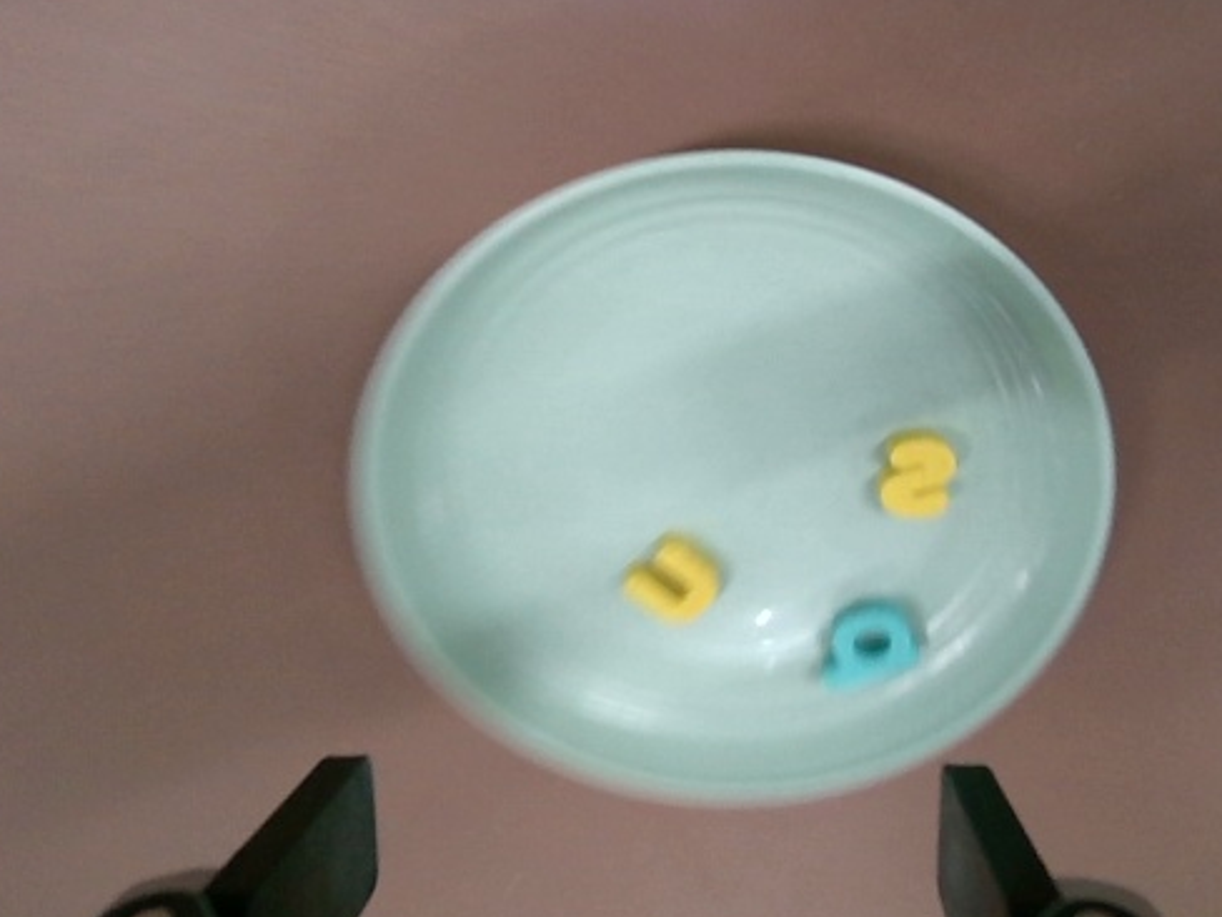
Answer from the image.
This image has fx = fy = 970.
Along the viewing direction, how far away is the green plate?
258 mm
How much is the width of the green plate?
196 mm
